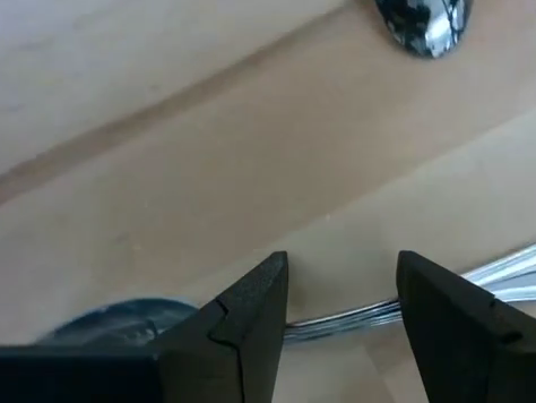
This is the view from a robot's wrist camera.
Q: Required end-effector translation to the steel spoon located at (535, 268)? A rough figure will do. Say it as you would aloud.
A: right by six centimetres, down by zero centimetres, forward by zero centimetres
